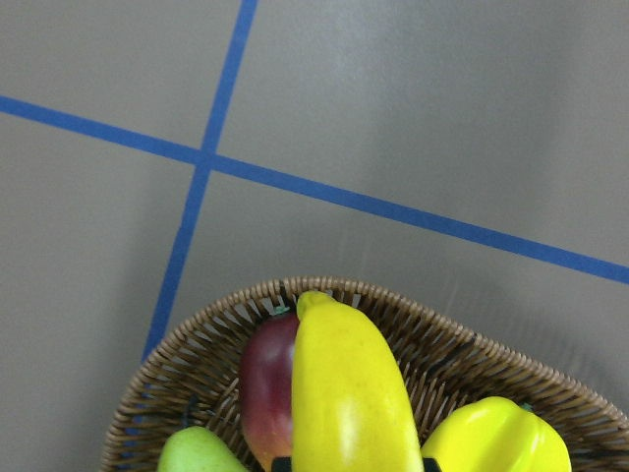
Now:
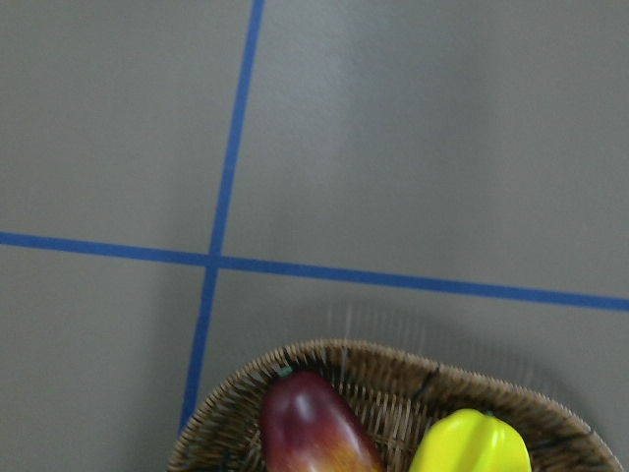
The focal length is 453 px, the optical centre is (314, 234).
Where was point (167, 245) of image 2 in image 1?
[152, 131]
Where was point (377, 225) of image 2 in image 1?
[423, 149]
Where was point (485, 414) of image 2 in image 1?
[521, 407]
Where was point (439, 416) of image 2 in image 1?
[458, 398]
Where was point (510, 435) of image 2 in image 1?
[552, 439]
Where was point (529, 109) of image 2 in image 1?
out of view
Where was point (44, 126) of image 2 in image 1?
out of view
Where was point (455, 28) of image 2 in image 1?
out of view
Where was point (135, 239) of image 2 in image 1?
[111, 116]
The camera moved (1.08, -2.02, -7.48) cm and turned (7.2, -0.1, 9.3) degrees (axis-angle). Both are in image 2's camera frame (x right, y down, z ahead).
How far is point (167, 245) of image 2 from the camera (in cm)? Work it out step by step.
In image 1: (152, 131)
Lens distortion: small
Corrected for the turn = (152, 131) rotated by (-7.2, 0.1, -9.3) degrees = (146, 216)
Shift in y = 216 - 245 = -29 px
Pixels from centre = 216 - 234 = -18 px
Depth = (focal length × move down - pixels from centre × move ahead) / shift = (453 × (-2.02) - (-18) × (-7.48)) / (-29) = (-915.06 - 134.64) / (-29) = -1049.7 / (-29) = 36.2 cm
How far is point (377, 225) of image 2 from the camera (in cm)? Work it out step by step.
In image 1: (423, 149)
Lens distortion: small
Corrected for the turn = (423, 149) rotated by (-7.2, 0.1, -9.3) degrees = (412, 190)
Shift in x = 412 - 377 = 35 px
Pixels from centre = 412 - 314 = 98 px
Depth = (focal length × move right - pixels from centre × move ahead) / shift = (453 × 1.08 - 98 × (-7.48)) / 35 = (489.24 - (-733.04)) / 35 = 1222.28 / 35 = 34.9 cm
